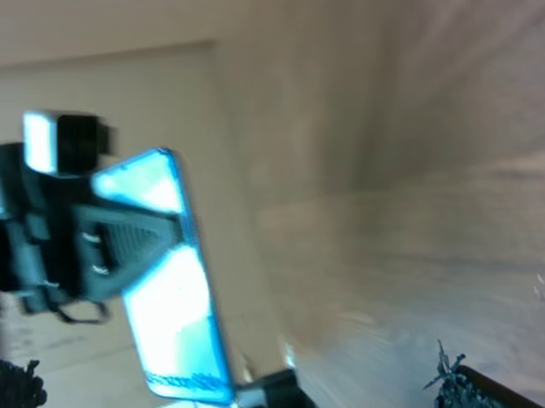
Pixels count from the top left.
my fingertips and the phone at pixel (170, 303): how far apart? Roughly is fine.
18 centimeters.
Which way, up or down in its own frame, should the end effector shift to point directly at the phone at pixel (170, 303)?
Down.
